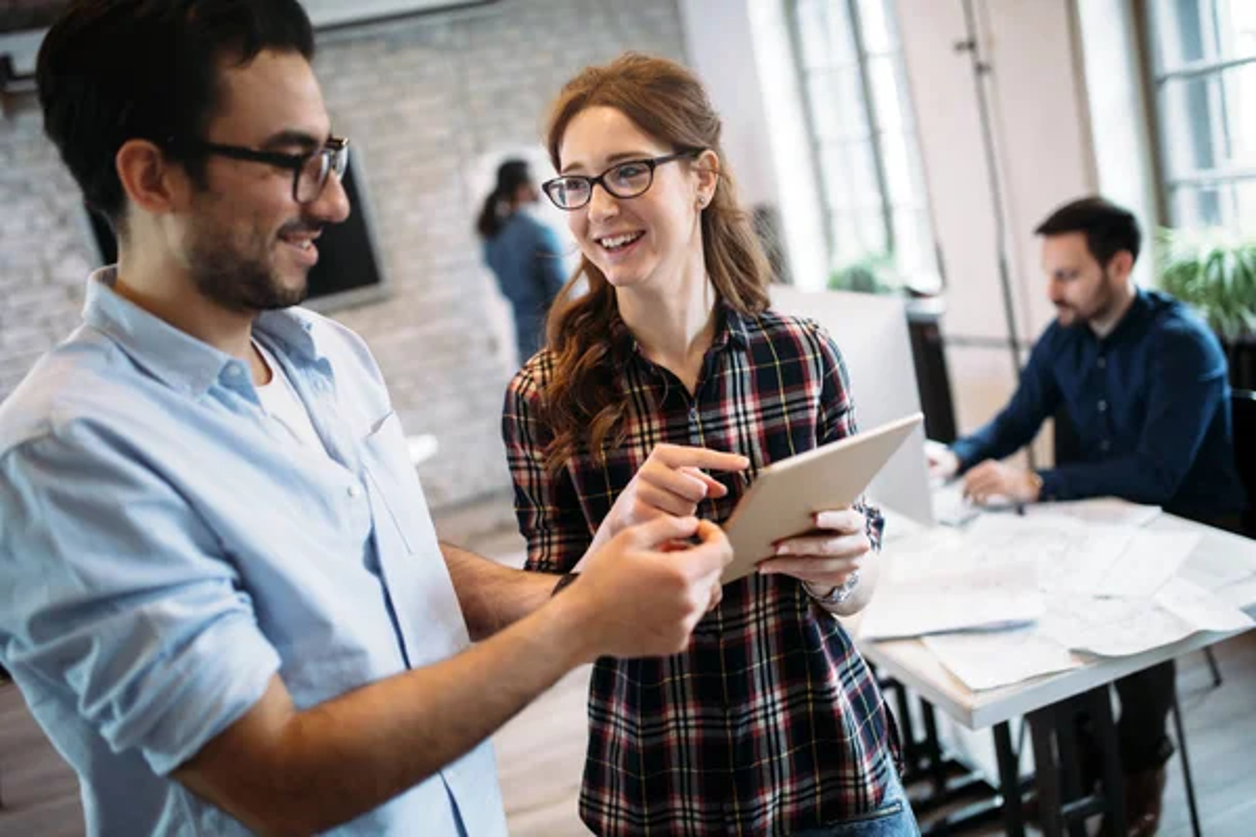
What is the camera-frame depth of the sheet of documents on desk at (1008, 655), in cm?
170.9
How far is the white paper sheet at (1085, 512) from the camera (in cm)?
230.3
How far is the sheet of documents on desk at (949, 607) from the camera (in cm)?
188.5
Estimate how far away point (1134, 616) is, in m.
1.733
